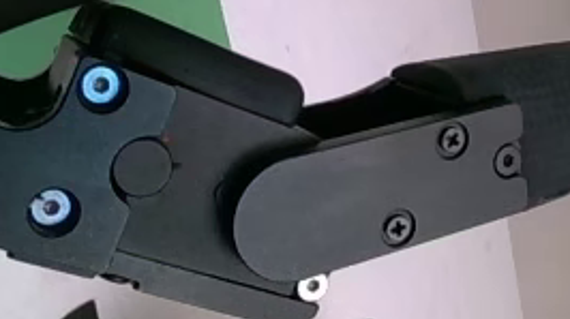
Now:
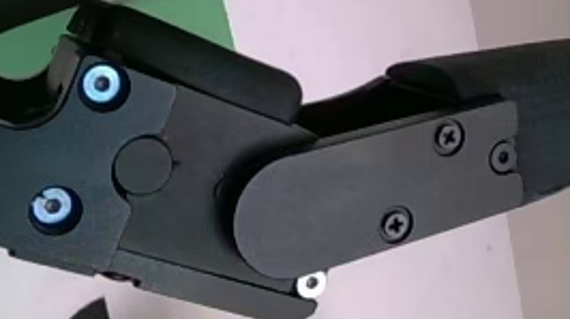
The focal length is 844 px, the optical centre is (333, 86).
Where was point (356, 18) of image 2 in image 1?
[355, 15]
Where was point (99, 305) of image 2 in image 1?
[89, 308]
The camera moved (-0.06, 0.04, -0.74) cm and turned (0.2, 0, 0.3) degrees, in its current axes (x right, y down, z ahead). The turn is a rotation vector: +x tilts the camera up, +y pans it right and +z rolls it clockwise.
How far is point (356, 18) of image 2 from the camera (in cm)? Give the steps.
Match in image 1: (355, 15)
Lens distortion: small
With the camera's turn undone = (355, 15) rotated by (-0.2, 0, -0.3) degrees = (355, 18)
Parallax in x = 355 - 356 = -1 px, too small to triangulate
Depth ≈ 47.3 cm
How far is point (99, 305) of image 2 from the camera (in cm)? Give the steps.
Match in image 1: (89, 308)
Lens distortion: small
With the camera's turn undone = (89, 308) rotated by (-0.2, 0, -0.3) degrees = (90, 312)
Parallax in x = 90 - 99 = -9 px, too small to triangulate
Depth ≈ 25.2 cm
